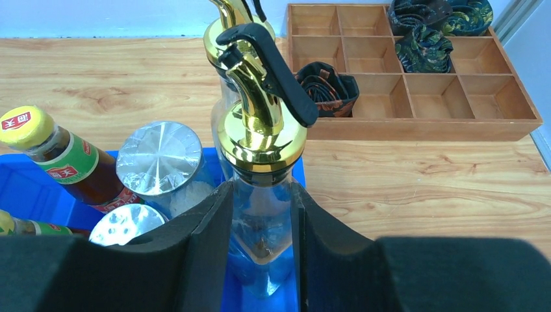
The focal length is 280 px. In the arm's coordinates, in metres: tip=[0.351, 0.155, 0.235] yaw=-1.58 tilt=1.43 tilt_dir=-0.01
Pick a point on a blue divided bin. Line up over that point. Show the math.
Blue divided bin: pixel (35, 199)
Where the gripper would land: (261, 191)
Gap right in the image ≈ -0.297 m
Gap up in the image ≈ 0.073 m (measured parallel to the ground, though from here the point appears below the landing spot)
Image right, in the arm's axes = (cos(yaw), sin(yaw)) = (cos(-1.58), sin(-1.58)) = (-0.009, -1.000)
Image up, in the arm's axes = (-sin(yaw), cos(yaw)) = (1.000, -0.009)
Move = gap right * image right + gap up * image up = -0.297 * (-0.009, -1.000) + 0.073 * (1.000, -0.009) = (0.076, 0.296) m
Target = tip + move = (0.351, 0.155) + (0.076, 0.296) = (0.427, 0.451) m
Distance to move = sqrt(0.076^2 + 0.296^2) = 0.306 m
Lined up before the move (within 0.02 m)? 0.306 >= 0.02, so no
